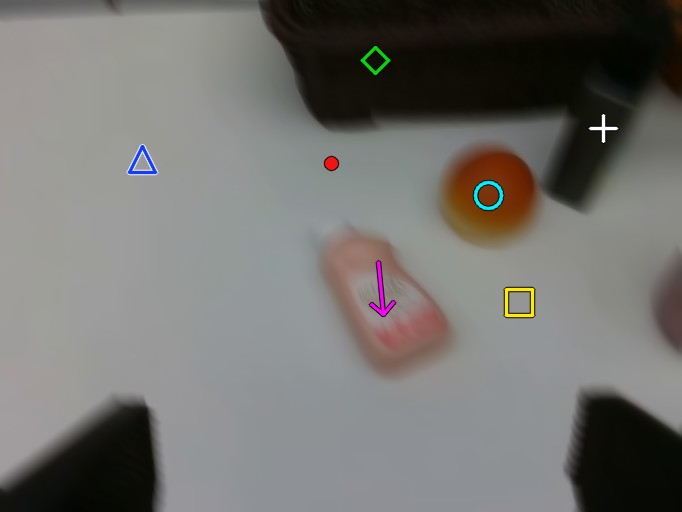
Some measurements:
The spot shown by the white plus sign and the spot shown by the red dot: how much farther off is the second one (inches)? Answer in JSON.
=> {"value_in": 3.6}
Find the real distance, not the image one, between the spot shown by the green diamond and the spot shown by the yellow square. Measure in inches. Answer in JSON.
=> {"value_in": 8.2}
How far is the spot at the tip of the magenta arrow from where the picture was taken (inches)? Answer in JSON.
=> {"value_in": 16.0}
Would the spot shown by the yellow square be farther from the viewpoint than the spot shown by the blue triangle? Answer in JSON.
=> {"value": false}
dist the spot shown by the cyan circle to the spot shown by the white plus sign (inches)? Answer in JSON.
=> {"value_in": 3.3}
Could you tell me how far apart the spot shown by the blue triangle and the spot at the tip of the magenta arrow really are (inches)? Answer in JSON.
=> {"value_in": 9.7}
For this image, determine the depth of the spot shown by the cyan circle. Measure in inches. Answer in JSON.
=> {"value_in": 17.6}
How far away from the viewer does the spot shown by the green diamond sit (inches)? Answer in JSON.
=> {"value_in": 19.2}
